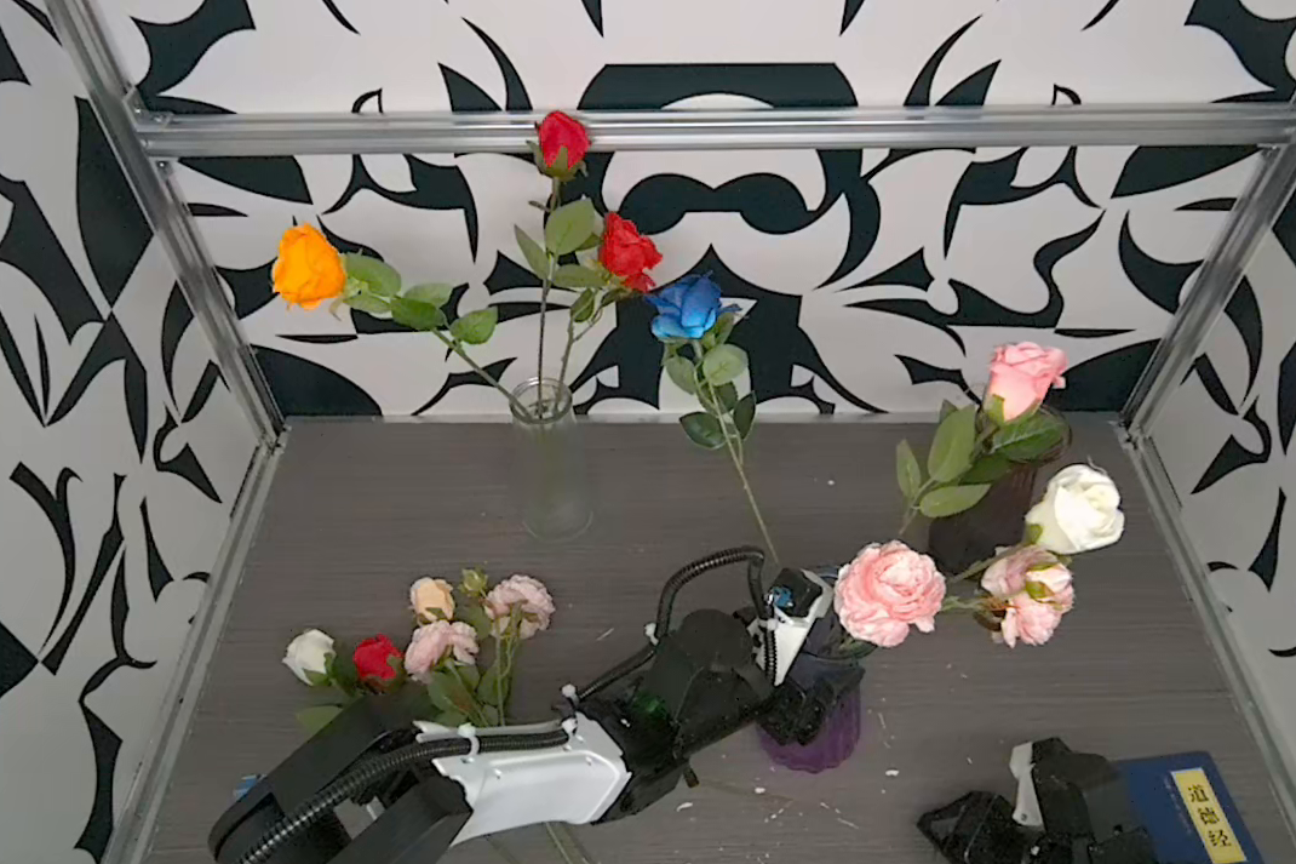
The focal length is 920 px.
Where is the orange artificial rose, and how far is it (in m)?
(314, 269), 0.774 m
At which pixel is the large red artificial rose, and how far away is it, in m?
(629, 258), 0.938 m
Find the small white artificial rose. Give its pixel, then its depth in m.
(311, 654), 0.967 m
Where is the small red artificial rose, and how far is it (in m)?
(563, 141), 0.905 m
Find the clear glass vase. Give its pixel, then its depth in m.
(556, 485), 1.112 m
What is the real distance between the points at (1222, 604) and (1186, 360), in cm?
31.6
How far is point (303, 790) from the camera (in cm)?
48.7
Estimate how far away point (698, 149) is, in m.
1.00
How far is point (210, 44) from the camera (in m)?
0.91
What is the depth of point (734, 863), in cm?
87.0
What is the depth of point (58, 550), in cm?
87.2
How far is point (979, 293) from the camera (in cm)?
114.8
